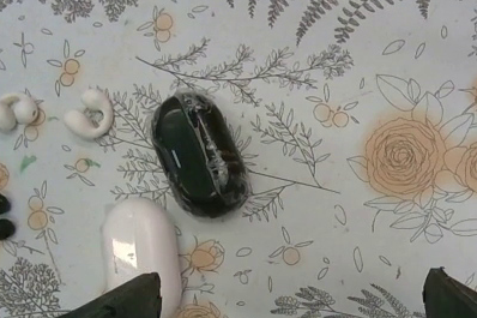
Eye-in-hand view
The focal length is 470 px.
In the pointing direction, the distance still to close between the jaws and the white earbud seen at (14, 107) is 0.15 m.
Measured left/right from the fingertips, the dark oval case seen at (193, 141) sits 0.05 m to the left.
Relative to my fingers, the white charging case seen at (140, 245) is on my left.
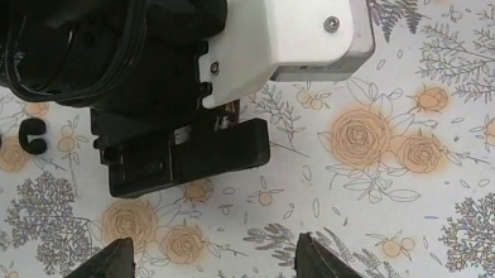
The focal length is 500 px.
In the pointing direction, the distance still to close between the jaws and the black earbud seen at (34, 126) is 0.18 m.
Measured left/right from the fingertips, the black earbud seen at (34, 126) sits 0.13 m to the left.
